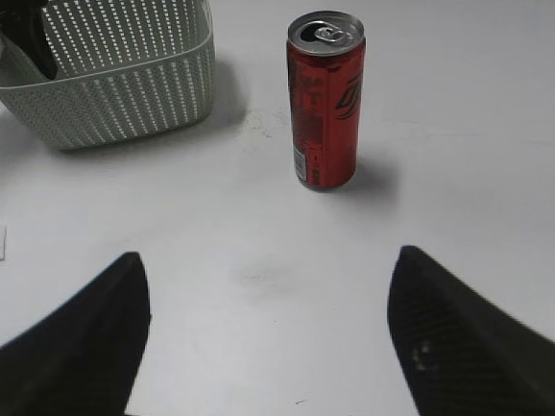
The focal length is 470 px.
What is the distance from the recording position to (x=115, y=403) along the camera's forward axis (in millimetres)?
99

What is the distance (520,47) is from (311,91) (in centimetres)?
31.6

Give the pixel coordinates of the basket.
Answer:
(110, 66)

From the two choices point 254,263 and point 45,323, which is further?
point 254,263

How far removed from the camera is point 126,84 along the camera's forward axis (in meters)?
0.39

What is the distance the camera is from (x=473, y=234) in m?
0.36

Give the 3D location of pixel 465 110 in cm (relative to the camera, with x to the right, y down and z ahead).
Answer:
(17.9, -9.3, 45.0)

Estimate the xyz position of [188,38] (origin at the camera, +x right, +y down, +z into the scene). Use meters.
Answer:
(-0.099, -0.189, 0.521)

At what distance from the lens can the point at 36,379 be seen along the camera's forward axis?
0.07m

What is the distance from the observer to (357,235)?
0.37 metres

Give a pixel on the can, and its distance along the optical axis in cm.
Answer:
[325, 101], 32.1 cm

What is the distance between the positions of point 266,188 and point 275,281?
93 mm

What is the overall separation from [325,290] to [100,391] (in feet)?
0.87

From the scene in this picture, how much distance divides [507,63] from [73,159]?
1.473 ft

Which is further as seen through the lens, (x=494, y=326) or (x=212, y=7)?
(x=212, y=7)

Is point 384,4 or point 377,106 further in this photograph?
point 384,4

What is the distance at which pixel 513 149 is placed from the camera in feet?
1.36

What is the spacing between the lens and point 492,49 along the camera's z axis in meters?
0.51

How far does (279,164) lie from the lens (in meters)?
0.43
